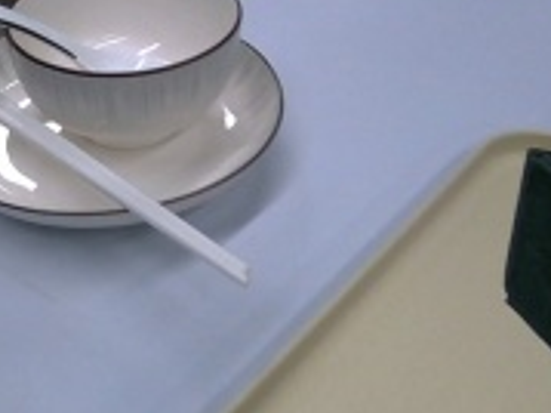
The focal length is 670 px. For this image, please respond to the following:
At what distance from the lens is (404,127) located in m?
0.374

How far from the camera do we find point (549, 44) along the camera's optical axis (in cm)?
44.7

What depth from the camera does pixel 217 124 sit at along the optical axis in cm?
34.6

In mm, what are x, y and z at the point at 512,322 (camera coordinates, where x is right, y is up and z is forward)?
(89, -43, 282)

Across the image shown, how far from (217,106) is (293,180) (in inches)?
2.29

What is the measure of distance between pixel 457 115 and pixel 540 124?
4.2 centimetres

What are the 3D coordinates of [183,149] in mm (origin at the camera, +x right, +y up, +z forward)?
(-47, 29, 336)

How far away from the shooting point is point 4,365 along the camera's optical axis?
0.808 ft

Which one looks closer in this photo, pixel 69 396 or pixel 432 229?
pixel 69 396

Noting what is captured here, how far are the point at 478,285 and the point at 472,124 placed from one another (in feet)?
0.380

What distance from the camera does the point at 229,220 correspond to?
0.313m

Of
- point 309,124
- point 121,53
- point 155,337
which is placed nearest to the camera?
point 155,337

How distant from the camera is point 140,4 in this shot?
13.68 inches

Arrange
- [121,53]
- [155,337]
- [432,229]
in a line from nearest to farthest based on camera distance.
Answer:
[155,337] < [432,229] < [121,53]

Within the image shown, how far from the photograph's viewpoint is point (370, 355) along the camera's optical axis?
26.3 cm

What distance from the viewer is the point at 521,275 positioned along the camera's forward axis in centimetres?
9.9

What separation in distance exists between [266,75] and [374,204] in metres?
0.086

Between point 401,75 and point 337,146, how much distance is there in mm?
82

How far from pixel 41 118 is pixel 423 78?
0.732ft

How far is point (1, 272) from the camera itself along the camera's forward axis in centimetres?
27.7

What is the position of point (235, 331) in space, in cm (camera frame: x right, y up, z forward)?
(-1.7, -4.8, 26.8)

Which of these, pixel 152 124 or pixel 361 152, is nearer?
pixel 152 124

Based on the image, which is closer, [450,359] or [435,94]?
[450,359]
